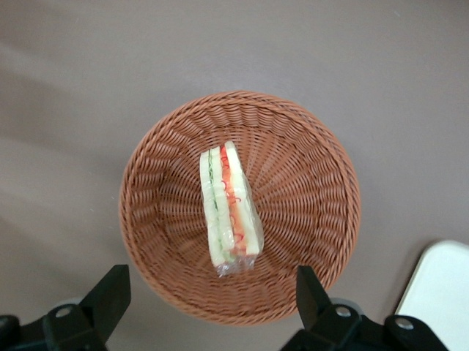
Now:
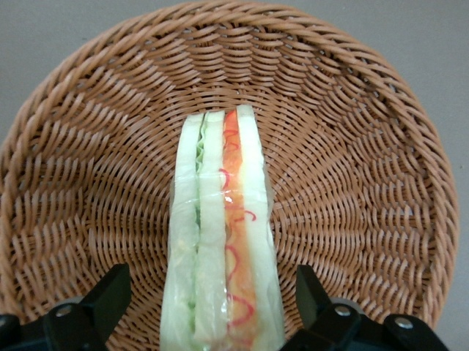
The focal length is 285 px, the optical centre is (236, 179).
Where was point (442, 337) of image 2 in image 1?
[387, 244]
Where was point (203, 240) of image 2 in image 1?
[219, 214]
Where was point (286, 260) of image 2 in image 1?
[276, 218]
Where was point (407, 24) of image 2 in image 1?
[316, 61]
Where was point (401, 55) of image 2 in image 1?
[318, 81]
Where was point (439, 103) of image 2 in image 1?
[349, 103]
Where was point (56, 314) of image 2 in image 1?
on the gripper
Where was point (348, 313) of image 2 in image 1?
on the gripper
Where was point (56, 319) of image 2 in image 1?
on the gripper
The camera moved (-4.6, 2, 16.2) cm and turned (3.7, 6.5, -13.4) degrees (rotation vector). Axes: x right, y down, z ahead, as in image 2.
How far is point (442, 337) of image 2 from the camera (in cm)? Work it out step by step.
Same point in image 1: (387, 244)
Lens distortion: small
Corrected for the turn = (387, 244) rotated by (-3.7, -6.5, 13.4) degrees = (330, 289)
Parallax in x = 330 − 442 = -112 px
Pixels from centre = 330 − 236 = 94 px
Depth = (focal length × move right − pixels from centre × move ahead) ÷ parallax = (285 × (-4.6) − 94 × 16.2) ÷ (-112) = (-1311 − 1522.8) ÷ (-112) = -2833.8 ÷ (-112) = 25.3 cm
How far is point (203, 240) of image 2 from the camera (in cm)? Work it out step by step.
Same point in image 1: (219, 214)
Lens distortion: small
Corrected for the turn = (219, 214) rotated by (-3.7, -6.5, 13.4) degrees = (176, 225)
Parallax in x = 176 − 203 = -27 px
Pixels from centre = 176 − 236 = -60 px
Depth = (focal length × move right − pixels from centre × move ahead) ÷ parallax = (285 × (-4.6) − (-60) × 16.2) ÷ (-27) = (-1311 − (-972)) ÷ (-27) = -339 ÷ (-27) = 12.6 cm
